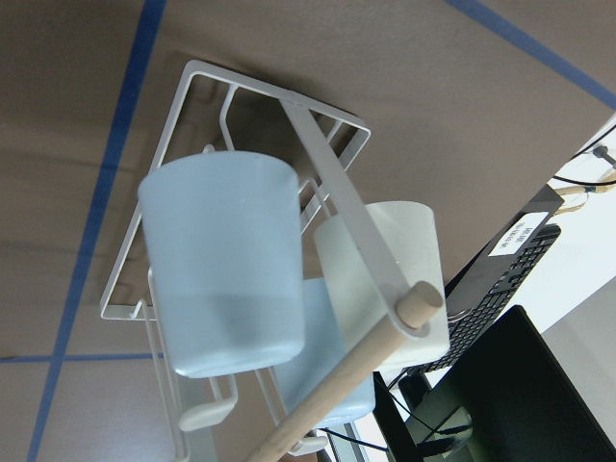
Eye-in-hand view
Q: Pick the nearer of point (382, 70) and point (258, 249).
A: Point (258, 249).
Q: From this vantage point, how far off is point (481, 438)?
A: 63.1 cm.
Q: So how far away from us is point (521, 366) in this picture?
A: 57.0 cm.
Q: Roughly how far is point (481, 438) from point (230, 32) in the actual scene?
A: 63.0 cm.
